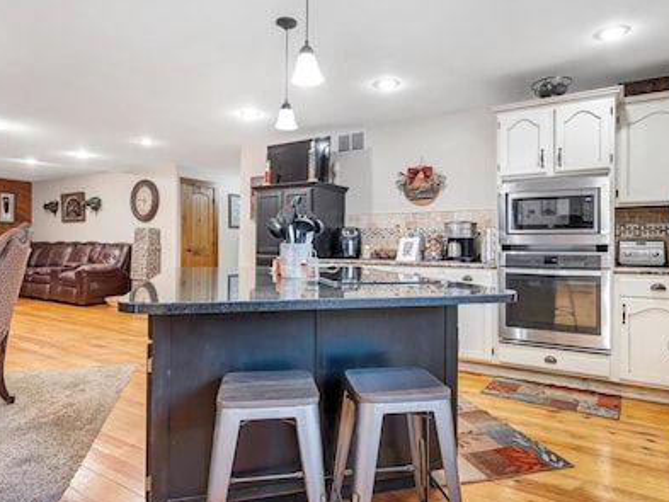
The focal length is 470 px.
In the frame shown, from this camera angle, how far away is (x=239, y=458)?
164 cm

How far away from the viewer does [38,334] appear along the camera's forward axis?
16.2ft

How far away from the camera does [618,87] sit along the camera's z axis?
119 inches

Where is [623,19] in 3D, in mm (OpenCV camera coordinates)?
(1537, -1231, 2473)

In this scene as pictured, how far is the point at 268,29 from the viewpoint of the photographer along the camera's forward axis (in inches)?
103

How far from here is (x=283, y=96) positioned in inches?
149

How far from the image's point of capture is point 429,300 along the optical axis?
141cm

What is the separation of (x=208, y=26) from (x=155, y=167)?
5.62m

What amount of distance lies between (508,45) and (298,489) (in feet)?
8.69

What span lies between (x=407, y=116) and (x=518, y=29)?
1.76 m

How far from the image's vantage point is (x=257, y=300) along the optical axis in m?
1.28

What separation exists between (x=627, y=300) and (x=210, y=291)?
271 centimetres

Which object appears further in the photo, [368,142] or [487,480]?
[368,142]

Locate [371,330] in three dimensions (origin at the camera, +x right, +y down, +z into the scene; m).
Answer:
(0.14, 0.30, 1.73)

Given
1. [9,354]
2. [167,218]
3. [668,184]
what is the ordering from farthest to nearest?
[167,218] > [9,354] > [668,184]

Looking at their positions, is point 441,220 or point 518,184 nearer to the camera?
point 518,184

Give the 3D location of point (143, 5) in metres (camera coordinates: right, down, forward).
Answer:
(-0.97, -1.25, 2.36)

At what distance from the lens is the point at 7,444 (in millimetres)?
2274

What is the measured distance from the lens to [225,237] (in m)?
8.99

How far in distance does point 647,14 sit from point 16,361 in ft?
16.3

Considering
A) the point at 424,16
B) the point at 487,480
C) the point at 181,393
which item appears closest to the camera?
the point at 181,393

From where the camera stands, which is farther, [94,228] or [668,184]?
[94,228]

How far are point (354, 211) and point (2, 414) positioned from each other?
10.6ft
